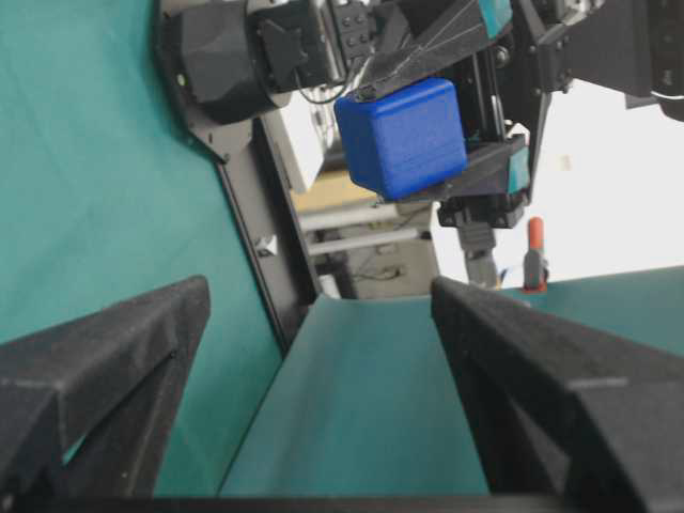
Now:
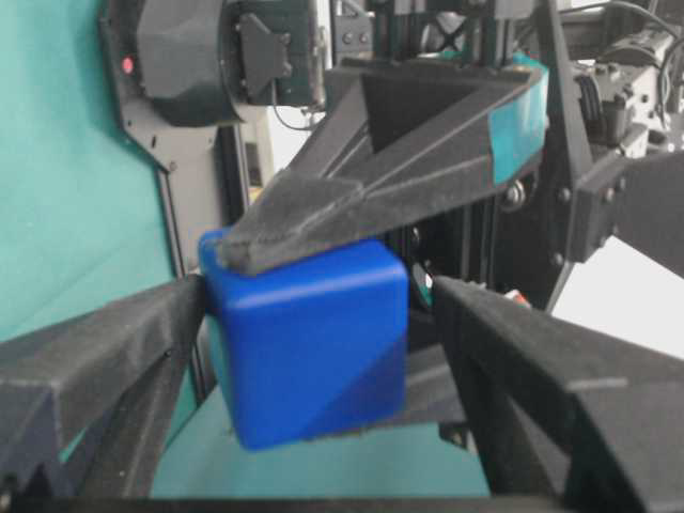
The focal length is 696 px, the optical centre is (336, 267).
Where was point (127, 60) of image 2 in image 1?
[180, 75]
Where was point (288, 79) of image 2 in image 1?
[306, 65]
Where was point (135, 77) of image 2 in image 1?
[187, 88]
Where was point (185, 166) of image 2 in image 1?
[236, 156]
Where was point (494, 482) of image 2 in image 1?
on the gripper
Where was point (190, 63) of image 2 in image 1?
[229, 68]
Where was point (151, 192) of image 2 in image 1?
[213, 182]
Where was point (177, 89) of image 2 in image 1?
[222, 91]
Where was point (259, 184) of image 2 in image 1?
[288, 175]
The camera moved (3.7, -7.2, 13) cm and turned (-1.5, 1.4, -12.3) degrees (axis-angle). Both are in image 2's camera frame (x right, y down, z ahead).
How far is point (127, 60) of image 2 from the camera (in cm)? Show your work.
Same point in image 1: (180, 75)
Lens distortion: small
Without the rotation = (180, 75) rotated by (1.5, -1.4, 12.3) degrees = (208, 23)
Parallax in x = 208 - 127 = 81 px
Pixels from centre = 208 - 336 = -128 px
Depth = (focal length * move right - pixels from centre * move ahead) / parallax = (696 * 3.7 - (-128) * 13) / 81 = (2575.2 - (-1664)) / 81 = 4239.2 / 81 = 52.3 cm
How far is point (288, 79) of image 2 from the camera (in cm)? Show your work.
Same point in image 1: (306, 65)
Lens distortion: small
Without the rotation = (306, 65) rotated by (1.5, -1.4, 12.3) degrees = (335, 41)
Parallax in x = 335 - 288 = 47 px
Pixels from centre = 335 - 336 = -1 px
Depth = (focal length * move right - pixels from centre * move ahead) / parallax = (696 * 3.7 - (-1) * 13) / 47 = (2575.2 - (-13)) / 47 = 2588.2 / 47 = 55.1 cm
